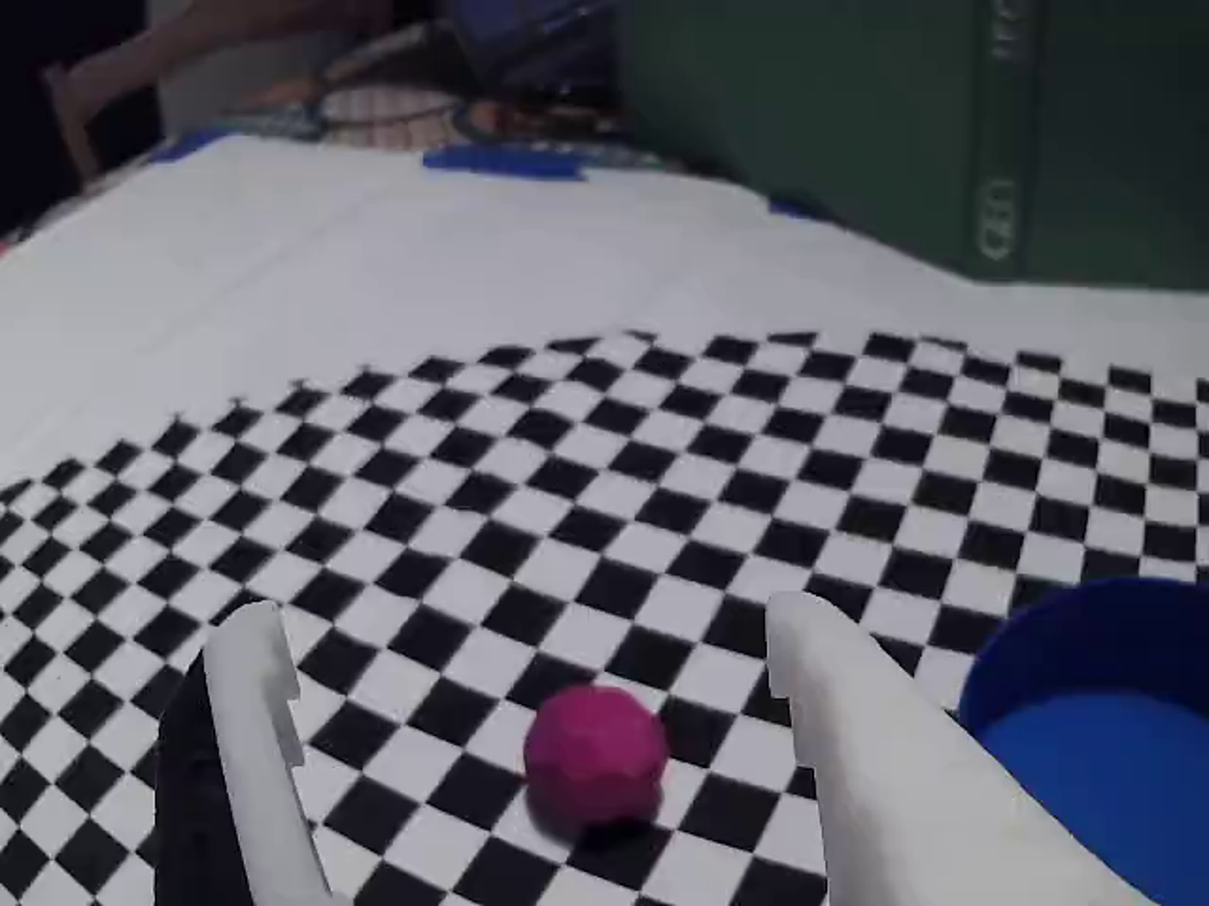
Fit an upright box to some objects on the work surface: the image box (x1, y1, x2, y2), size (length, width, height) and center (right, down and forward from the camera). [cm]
1. magenta ball: [523, 687, 669, 825]; [3.1, 2.5, 3.1]; [-0.2, 7.5, 23.2] cm

